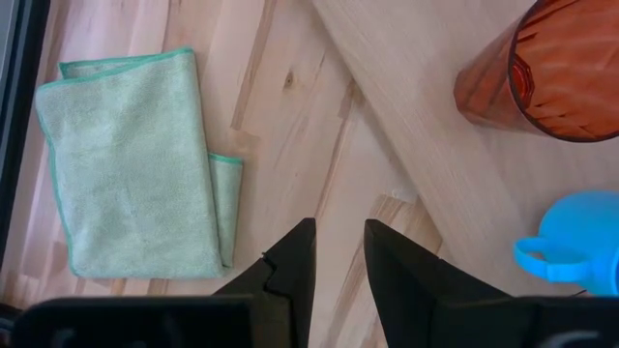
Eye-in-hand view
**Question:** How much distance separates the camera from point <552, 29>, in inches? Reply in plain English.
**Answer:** Seen from the camera, point <552, 29> lies at a depth of 8.3 inches.

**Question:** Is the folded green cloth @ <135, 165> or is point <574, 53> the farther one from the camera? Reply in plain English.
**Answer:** Looking at the folded green cloth @ <135, 165> and point <574, 53>, the one further back is the folded green cloth @ <135, 165>.

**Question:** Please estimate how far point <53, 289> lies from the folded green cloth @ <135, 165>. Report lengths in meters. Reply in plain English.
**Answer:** Point <53, 289> and the folded green cloth @ <135, 165> sit about 0.207 meters from each other.

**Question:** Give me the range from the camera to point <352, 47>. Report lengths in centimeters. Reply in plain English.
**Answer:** Measured from the camera, point <352, 47> is 28.6 centimeters away.

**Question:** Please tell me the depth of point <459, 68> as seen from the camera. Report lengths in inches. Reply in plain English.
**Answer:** Point <459, 68> sits 11.1 inches from the camera.

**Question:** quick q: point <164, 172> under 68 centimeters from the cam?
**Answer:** yes

